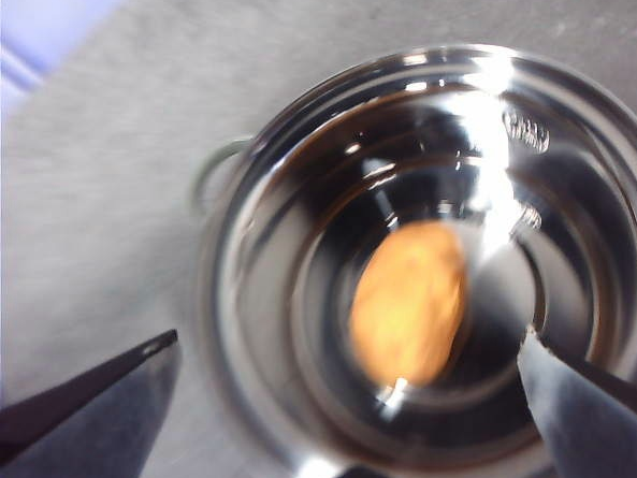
distance, fingertips to the orange-brown potato: 12.3 cm
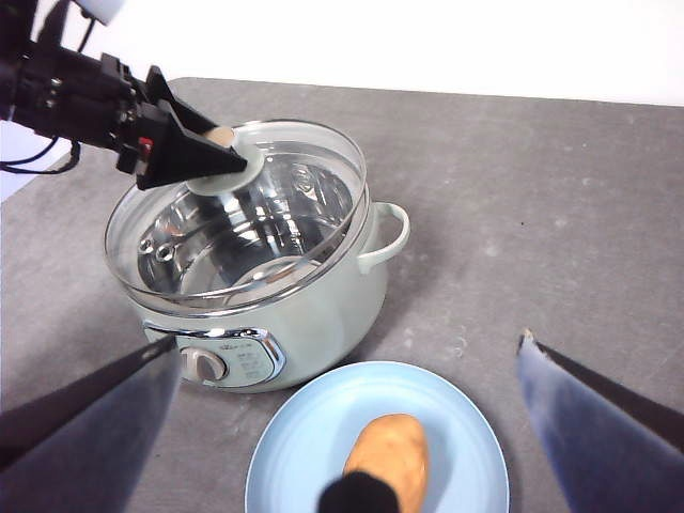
distance, fingertips to the plate located at 299,459: 31.4 cm
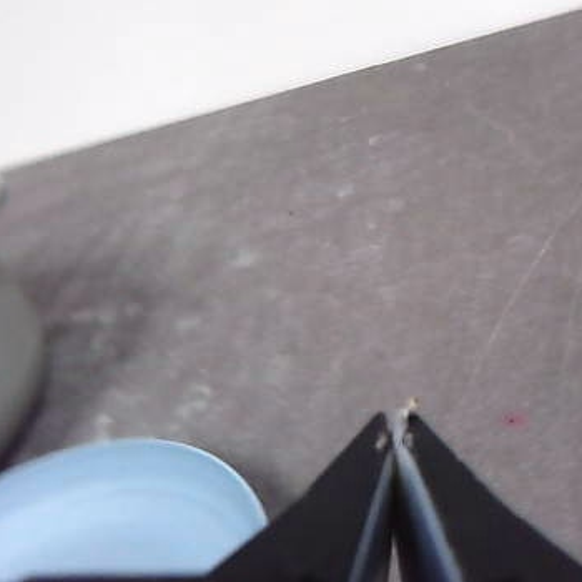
distance, fingertips to the plate located at 34,549: 24.4 cm
